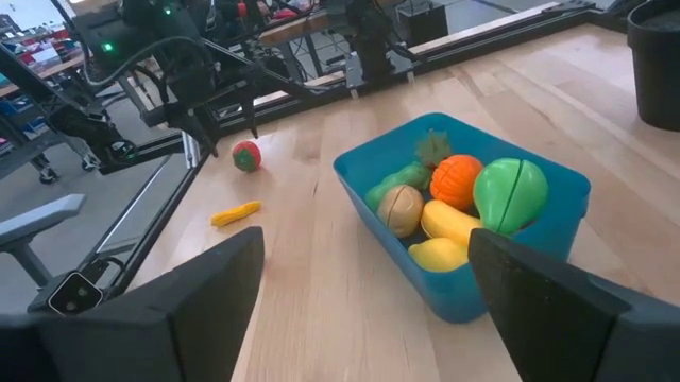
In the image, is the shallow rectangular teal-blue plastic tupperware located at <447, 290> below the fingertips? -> Yes.
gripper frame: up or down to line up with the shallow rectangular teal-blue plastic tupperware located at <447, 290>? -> You'd move down.
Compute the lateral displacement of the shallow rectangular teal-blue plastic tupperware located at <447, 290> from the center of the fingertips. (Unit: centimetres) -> Best guess: 5.6 centimetres right.
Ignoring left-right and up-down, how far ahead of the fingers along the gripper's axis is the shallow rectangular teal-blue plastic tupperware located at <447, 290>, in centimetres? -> 8.1 centimetres in the pointing direction.
